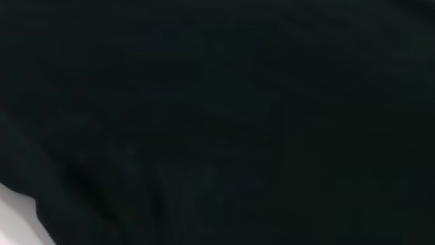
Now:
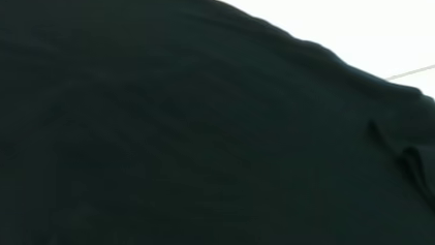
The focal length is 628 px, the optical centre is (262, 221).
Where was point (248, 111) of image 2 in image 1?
[332, 37]
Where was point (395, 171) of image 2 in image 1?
out of view
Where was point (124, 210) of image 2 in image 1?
[212, 121]
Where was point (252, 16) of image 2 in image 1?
out of view
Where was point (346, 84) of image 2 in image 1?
[433, 16]
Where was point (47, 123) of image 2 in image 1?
[139, 41]
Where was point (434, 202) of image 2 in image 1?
out of view
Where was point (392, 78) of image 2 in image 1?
out of view
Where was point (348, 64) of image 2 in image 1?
out of view
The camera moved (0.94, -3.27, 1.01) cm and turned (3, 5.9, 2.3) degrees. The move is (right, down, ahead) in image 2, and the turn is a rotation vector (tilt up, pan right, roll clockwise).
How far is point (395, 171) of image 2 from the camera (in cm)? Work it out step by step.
Match in image 1: out of view, so can't triangulate
Depth ≈ 46.1 cm
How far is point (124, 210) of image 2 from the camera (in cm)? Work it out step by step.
Match in image 1: (212, 121)
Lens distortion: small
With the camera's turn undone = (212, 121) rotated by (-3, -5.9, -2.3) degrees = (143, 157)
Disparity in y = 157 − 210 = -53 px
Pixels from centre = 157 − 221 = -64 px
Depth = (focal length × move down − pixels from centre × move ahead) ÷ disparity = (628 × (-3.27) − (-64) × 1.01) ÷ (-53) = (-2053.56 − (-64.64)) ÷ (-53) = -1988.92 ÷ (-53) = 37.5 cm
